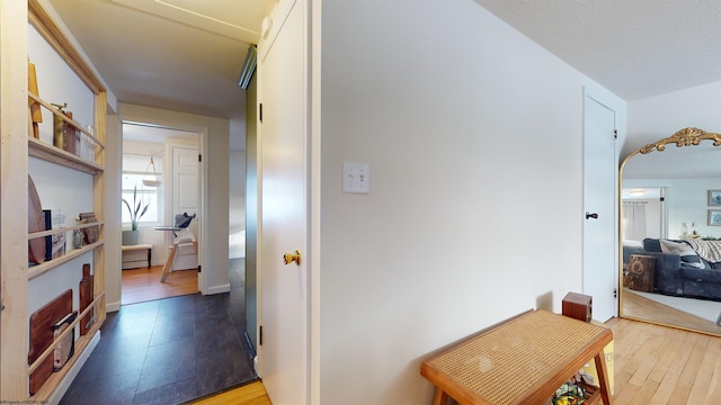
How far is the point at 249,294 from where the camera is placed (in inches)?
85.2

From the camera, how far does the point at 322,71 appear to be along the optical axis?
0.93 metres

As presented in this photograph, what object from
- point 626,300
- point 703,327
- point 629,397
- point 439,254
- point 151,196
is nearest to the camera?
point 439,254

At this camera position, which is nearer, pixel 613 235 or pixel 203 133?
pixel 613 235

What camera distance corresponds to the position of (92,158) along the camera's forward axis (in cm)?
217

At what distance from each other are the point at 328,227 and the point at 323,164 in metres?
0.22

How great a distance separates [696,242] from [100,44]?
5.05m

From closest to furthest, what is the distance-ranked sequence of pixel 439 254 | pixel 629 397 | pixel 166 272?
pixel 439 254, pixel 629 397, pixel 166 272

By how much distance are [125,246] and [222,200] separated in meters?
2.51

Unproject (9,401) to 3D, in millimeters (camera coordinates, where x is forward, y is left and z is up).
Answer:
(1016, 1337, -758)

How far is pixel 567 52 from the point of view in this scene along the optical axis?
6.01 feet

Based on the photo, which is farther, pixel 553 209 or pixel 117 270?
pixel 117 270

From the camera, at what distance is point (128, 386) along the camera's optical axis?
1645 mm

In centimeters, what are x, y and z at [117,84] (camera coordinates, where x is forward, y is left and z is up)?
(245, 223, 108)

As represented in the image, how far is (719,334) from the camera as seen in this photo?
7.40ft

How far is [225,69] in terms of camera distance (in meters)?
2.19

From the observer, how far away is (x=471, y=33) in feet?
4.43

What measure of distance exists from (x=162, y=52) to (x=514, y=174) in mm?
2537

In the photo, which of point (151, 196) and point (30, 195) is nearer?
point (30, 195)

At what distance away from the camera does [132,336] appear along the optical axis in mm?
2250

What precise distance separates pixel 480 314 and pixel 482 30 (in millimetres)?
1493

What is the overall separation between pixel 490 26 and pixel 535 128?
688 mm

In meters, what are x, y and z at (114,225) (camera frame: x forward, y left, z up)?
(2.79, 2.57, -0.24)
